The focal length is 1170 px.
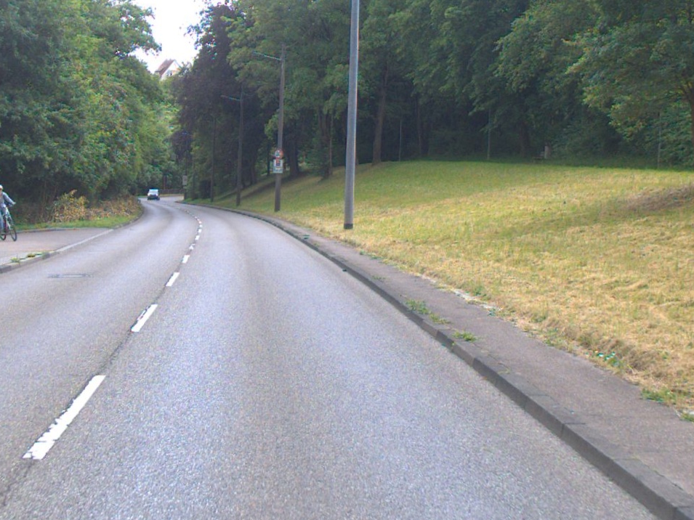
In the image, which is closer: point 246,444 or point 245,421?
point 246,444

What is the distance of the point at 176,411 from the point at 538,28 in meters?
52.7

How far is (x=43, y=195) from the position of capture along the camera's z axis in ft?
175

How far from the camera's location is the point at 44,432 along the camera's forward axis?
7.44 meters

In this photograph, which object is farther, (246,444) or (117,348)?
(117,348)

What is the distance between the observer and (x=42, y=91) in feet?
158

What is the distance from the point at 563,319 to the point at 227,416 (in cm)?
546

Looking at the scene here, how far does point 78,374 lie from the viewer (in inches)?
383

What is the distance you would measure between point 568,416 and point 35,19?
39501mm

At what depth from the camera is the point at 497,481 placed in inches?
258

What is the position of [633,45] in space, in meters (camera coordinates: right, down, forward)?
(7.02, -5.03, 28.95)

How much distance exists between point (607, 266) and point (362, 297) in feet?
12.0

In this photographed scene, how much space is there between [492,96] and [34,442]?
66.6 m

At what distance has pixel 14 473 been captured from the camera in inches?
252

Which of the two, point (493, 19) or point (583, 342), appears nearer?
point (583, 342)

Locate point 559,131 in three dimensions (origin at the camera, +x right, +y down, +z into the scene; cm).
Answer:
(1236, -715, 6863)

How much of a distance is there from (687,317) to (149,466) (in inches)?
273

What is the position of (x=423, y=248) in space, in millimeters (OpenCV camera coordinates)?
(1680, -261, 26138)

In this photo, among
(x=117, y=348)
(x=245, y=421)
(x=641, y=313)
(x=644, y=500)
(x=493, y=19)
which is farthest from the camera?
(x=493, y=19)

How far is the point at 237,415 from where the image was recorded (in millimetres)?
8214

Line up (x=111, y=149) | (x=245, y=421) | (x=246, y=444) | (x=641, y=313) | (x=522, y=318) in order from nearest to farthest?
(x=246, y=444), (x=245, y=421), (x=641, y=313), (x=522, y=318), (x=111, y=149)

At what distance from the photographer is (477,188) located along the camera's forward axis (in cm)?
4911

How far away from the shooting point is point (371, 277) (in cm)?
1971
